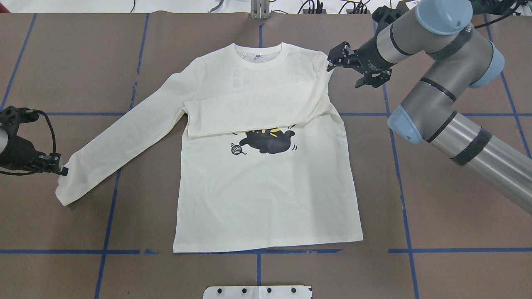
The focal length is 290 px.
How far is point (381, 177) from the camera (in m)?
0.830
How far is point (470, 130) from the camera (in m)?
0.513
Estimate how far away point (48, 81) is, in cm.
93.3
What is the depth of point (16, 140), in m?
0.618
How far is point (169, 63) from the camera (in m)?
0.966
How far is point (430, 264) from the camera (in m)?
0.757
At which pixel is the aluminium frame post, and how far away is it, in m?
(259, 9), 0.992 m
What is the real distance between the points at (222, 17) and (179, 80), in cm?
30.1
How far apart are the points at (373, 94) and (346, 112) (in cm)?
11.7
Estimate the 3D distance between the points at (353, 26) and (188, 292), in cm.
98.3
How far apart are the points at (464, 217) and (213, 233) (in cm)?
68.3
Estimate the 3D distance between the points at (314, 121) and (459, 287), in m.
0.575
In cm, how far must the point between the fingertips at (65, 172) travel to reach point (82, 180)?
5.6
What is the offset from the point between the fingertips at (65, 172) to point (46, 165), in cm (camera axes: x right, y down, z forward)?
0.0, -2.1, -6.6
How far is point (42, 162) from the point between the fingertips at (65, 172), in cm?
9.9
